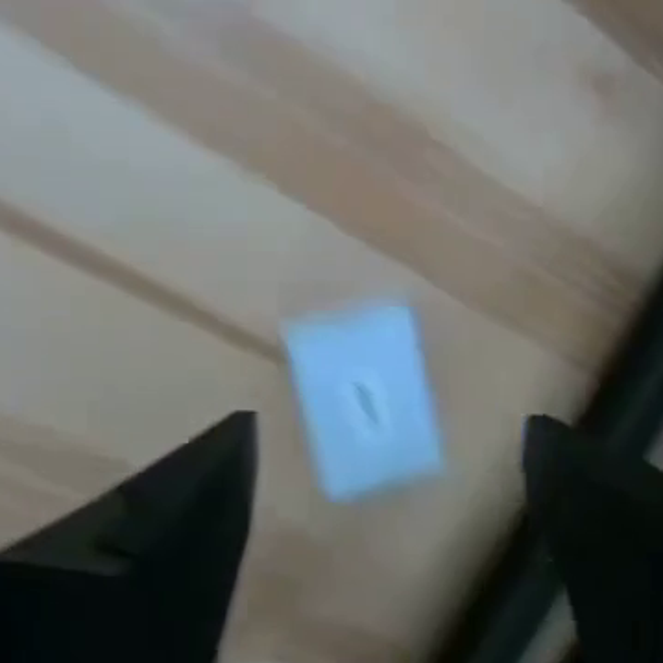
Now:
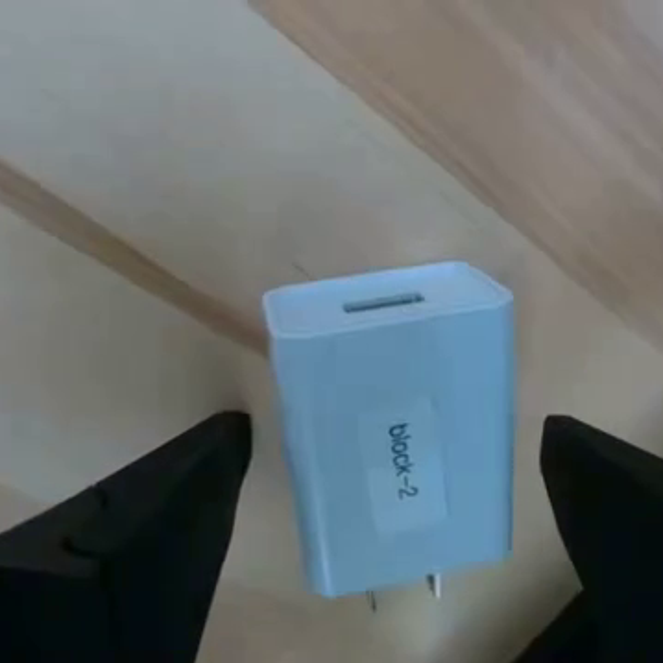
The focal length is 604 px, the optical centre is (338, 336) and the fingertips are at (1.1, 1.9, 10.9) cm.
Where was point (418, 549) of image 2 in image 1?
[392, 463]
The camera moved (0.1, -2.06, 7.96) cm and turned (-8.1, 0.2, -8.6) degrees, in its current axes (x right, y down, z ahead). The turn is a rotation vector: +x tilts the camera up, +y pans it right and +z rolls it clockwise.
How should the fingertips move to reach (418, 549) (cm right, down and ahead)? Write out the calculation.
Same point in image 1: (392, 463)
Lens distortion: small
Without the rotation = (392, 463) rotated by (8.1, -0.2, 8.6) degrees = (376, 382)
Shift in y = 382 − 549 = -167 px
Pixels from centre = 382 − 336 = 46 px
Depth = (focal length × move down − pixels from centre × move ahead) / shift = (604 × (-2.06) − 46 × 7.96) / (-167) = (-1244.24 − 366.16) / (-167) = -1610.4 / (-167) = 9.6 cm
Right of the camera = (x − centre x) × depth / focal length = (418 − 338) × 9.6 / 604 = 1.3 cm
Down from the camera = (y − centre y) × depth / focal length = (549 − 336) × 9.6 / 604 = 3.4 cm
From the fingertips = (right, down, depth) − fingertips = (1.3, 3.4, 9.6) − (1.1, 1.9, 10.9) = (0.2, 1.5, -1.3) cm
Between the fingers? maybe
